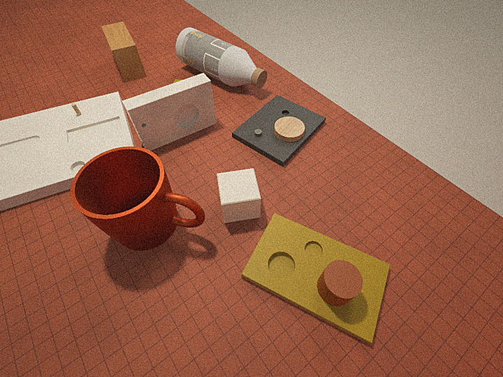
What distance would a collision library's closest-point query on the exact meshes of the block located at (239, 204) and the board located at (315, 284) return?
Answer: 0.015 meters.
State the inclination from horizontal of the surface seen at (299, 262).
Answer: 0 deg.
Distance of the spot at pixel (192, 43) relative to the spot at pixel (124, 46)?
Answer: 0.115 meters.
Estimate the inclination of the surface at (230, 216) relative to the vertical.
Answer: 0 deg.
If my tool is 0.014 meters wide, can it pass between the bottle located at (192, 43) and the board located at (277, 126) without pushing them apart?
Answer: Yes.
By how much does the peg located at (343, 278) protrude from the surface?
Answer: 0.034 meters.
